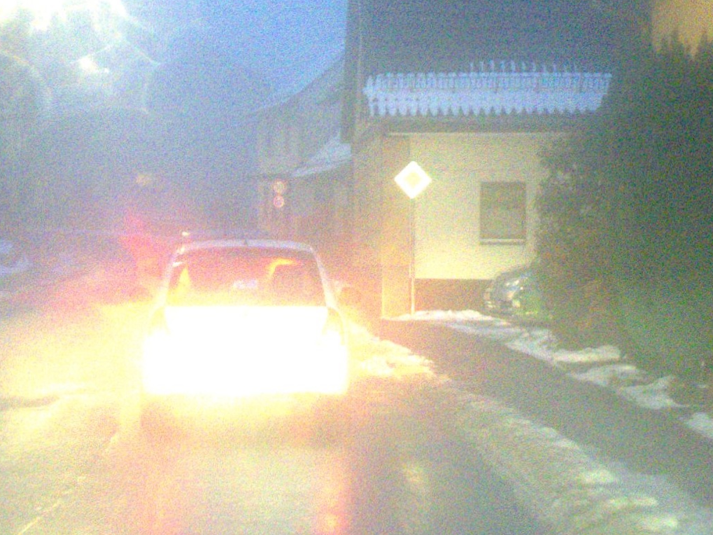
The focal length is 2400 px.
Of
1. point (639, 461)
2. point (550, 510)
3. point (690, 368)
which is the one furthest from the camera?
point (690, 368)

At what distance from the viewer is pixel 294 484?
56.1 ft

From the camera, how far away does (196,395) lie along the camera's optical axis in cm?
1713

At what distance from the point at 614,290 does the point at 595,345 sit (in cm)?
248

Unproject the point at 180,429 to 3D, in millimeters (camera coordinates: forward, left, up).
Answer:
(17041, 1255, -1144)

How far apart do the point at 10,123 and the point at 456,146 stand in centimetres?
1844

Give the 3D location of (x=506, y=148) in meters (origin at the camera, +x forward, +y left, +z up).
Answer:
(37.98, -2.37, 1.87)

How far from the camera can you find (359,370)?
17.2 meters

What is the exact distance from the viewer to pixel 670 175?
64.4ft

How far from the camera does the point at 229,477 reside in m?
17.0

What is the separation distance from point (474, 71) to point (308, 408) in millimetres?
21339

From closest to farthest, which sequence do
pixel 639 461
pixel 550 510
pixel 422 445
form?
pixel 550 510
pixel 639 461
pixel 422 445

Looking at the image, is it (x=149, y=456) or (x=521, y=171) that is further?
(x=521, y=171)

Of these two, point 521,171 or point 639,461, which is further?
point 521,171

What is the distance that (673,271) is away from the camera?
19.8 m

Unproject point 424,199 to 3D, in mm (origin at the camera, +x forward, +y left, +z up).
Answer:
(37328, -1056, 1042)

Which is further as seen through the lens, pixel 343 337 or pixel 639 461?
pixel 343 337

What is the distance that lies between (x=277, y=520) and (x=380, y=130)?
20728 mm

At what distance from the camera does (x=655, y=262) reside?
19.8m

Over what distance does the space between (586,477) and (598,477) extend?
16 centimetres

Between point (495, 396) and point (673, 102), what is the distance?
2811 millimetres

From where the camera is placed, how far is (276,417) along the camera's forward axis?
17.1 m

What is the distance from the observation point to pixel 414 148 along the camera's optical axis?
37.6 meters
